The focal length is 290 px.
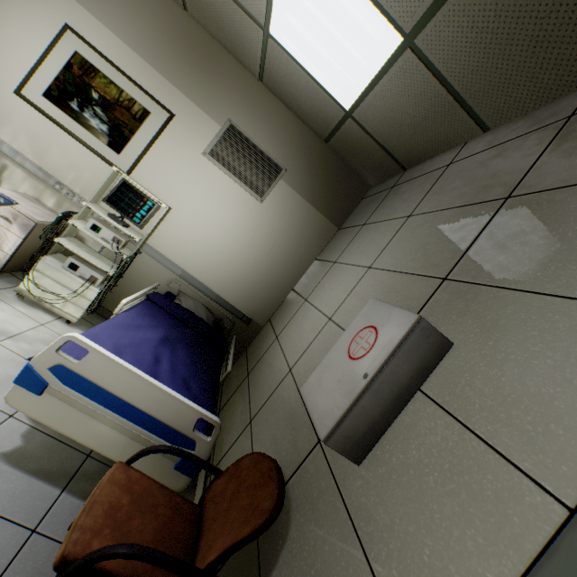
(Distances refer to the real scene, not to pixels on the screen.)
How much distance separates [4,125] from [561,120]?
15.3 feet

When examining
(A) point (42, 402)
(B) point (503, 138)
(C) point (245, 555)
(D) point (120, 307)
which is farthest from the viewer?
(D) point (120, 307)

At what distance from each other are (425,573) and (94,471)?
1.90 metres

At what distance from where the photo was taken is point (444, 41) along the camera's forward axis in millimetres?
1659

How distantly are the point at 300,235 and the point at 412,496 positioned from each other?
10.2 feet

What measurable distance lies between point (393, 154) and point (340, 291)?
157 centimetres

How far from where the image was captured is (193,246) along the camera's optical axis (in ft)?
11.4

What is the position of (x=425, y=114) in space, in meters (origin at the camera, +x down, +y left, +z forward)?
(-1.32, -1.04, 2.18)

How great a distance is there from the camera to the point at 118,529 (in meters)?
1.14

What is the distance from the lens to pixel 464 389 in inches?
37.1

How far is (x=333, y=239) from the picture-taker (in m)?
3.62

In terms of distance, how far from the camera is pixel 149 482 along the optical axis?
1406mm

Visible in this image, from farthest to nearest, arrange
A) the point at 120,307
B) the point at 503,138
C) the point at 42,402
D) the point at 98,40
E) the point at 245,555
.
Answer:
the point at 98,40
the point at 120,307
the point at 503,138
the point at 42,402
the point at 245,555

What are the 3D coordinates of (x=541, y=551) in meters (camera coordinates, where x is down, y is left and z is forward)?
(0.54, -0.51, 0.59)

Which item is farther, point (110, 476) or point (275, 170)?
point (275, 170)

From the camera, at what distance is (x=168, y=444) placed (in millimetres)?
1578

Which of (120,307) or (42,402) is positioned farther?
(120,307)

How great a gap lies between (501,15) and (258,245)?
273cm

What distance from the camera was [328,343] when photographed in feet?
6.37

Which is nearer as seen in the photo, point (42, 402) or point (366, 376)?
point (366, 376)

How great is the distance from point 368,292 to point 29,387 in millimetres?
1928

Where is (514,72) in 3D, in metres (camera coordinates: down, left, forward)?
(-1.17, -1.22, 1.56)

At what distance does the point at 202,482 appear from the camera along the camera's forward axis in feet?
7.03
